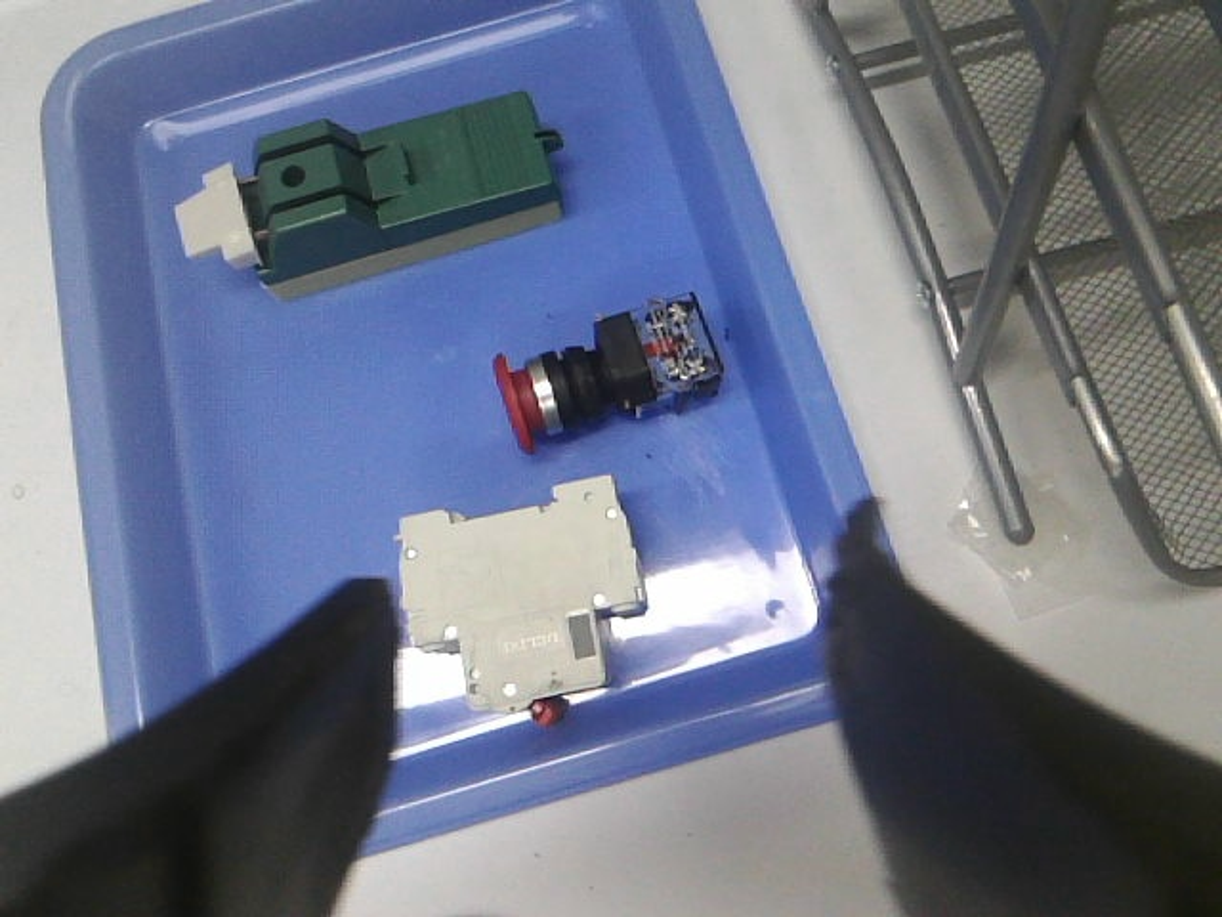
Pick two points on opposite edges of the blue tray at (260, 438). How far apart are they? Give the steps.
Real size ≈ 26.5 cm
Edges: (78, 450), (821, 364)
Apparent size = √((821 − 78)² + (450 − 364)²) = 748 px
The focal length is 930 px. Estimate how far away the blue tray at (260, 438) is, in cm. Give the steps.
Depth = focal length × real size / apparent size = 930 × 26.5 / 748 = 32.9 cm
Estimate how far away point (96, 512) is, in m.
0.329
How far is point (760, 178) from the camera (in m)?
0.381
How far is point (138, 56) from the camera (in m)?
0.382
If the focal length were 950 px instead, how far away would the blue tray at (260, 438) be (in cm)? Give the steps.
Depth = focal length × real size / apparent size = 950 × 26.5 / 748 = 33.7 cm
